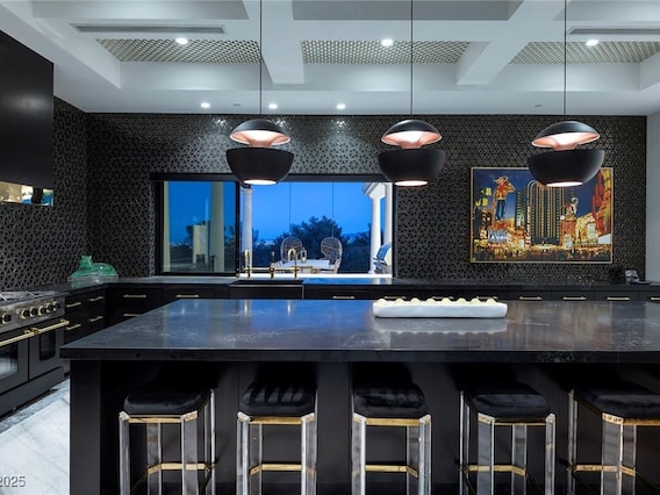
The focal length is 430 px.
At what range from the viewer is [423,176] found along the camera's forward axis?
2459 mm

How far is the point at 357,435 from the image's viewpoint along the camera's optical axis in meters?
1.86

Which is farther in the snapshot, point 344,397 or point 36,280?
point 36,280

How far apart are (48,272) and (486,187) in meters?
4.94

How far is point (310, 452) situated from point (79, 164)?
4618 millimetres

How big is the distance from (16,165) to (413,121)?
3.07m

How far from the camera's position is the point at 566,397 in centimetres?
227

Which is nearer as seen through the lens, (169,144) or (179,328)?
(179,328)

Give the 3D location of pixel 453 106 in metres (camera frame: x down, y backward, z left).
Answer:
(-1.58, -4.78, -1.39)

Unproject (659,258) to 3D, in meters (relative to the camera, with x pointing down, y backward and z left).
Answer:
(0.13, -4.86, -3.77)

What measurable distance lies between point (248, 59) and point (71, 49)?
5.00 ft

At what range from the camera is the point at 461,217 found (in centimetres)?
516

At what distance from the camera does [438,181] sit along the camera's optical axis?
5.15m

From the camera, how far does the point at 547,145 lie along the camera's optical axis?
2543 millimetres

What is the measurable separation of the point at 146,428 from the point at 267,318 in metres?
0.82

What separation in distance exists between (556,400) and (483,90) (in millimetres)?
3123

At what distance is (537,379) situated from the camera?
2280 mm

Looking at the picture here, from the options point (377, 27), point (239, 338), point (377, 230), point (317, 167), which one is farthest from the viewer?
point (377, 230)

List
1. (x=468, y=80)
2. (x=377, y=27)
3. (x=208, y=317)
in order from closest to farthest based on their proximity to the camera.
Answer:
(x=208, y=317) < (x=377, y=27) < (x=468, y=80)

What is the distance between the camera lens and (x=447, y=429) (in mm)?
2270

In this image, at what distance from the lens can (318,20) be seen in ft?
10.0

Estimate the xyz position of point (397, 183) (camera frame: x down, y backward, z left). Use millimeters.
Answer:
(-392, -2593, -414)

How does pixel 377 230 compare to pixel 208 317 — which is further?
pixel 377 230
